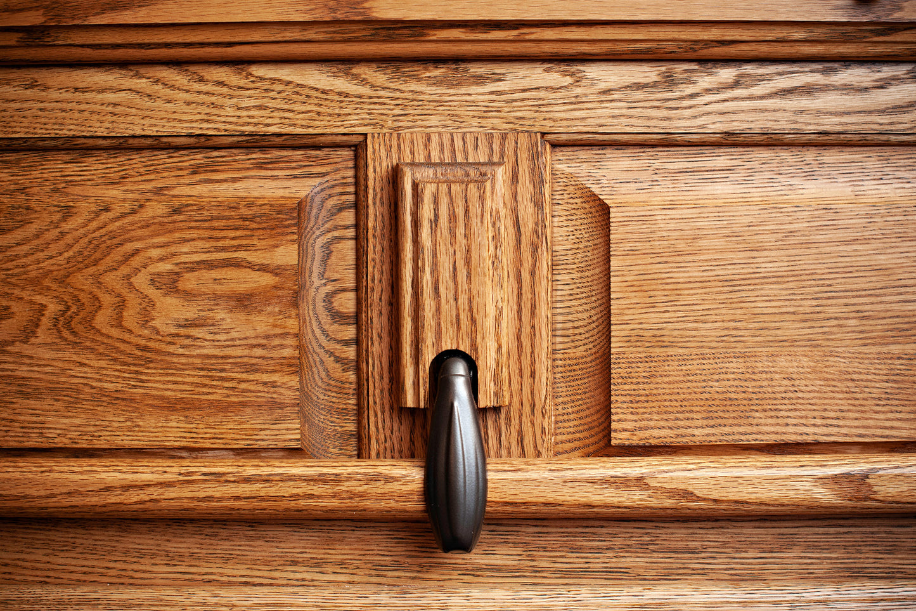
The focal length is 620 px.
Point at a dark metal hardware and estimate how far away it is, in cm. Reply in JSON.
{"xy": [455, 460], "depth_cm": 16.2}
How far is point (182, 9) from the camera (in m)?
0.173
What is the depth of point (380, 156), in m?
0.178
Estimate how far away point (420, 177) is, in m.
0.174
